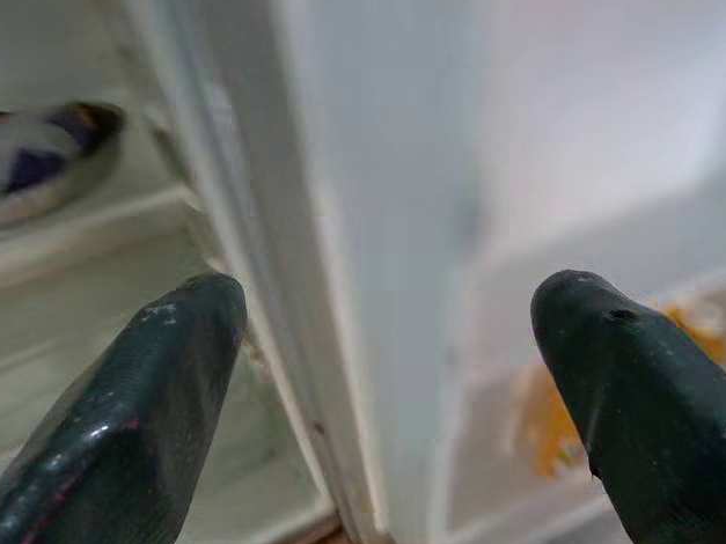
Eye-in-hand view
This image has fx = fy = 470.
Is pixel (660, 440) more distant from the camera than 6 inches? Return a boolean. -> False
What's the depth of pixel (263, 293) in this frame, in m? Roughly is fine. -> 0.29 metres
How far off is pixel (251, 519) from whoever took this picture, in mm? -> 587 millimetres
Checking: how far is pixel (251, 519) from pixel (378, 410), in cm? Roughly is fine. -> 39 centimetres
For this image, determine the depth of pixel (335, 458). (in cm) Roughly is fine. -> 43 centimetres
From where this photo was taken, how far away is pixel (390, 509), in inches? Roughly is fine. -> 17 inches
